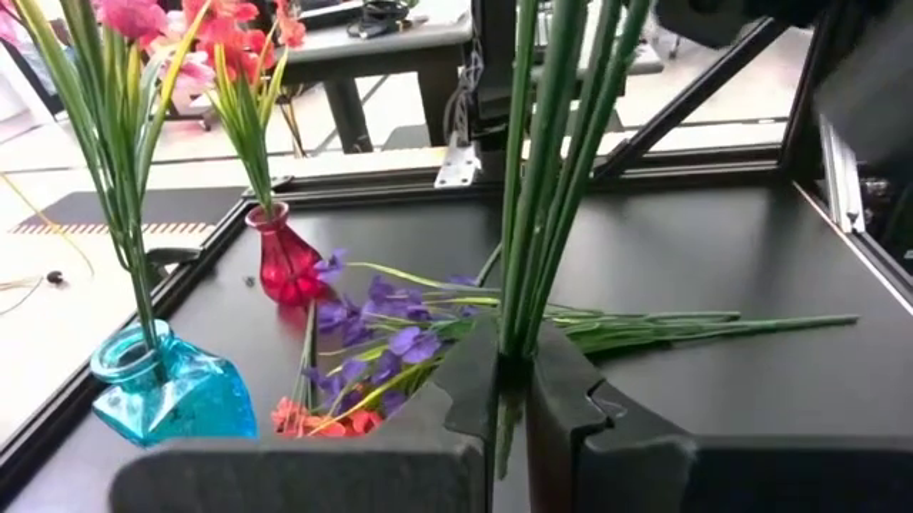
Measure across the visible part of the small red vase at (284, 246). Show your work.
Real size ≈ 11.0 cm
Opposite edges: (274, 203), (299, 306)
Size in pixels = √((299 - 274)² + (306 - 203)²) = 106 px
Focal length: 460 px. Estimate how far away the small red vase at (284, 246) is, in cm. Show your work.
Depth = focal length × real size / size in pixels = 460 × 11.0 / 106 = 47.7 cm
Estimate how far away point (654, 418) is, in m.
0.063
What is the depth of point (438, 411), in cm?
6.4
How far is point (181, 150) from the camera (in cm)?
342.9
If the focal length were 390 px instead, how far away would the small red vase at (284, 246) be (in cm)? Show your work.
Depth = focal length × real size / size in pixels = 390 × 11.0 / 106 = 40.5 cm
